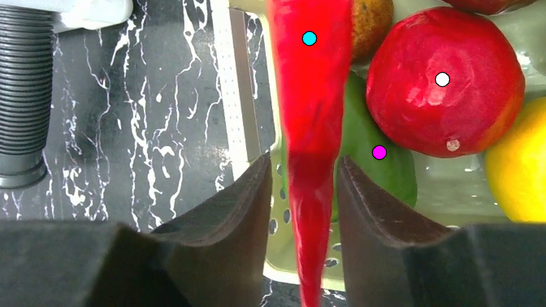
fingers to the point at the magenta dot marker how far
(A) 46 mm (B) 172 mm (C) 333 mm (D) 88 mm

(A)

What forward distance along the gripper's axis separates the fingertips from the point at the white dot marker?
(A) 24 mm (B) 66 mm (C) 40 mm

(A)

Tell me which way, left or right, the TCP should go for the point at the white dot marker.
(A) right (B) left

(A)

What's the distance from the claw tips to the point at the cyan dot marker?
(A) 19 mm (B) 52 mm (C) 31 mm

(B)

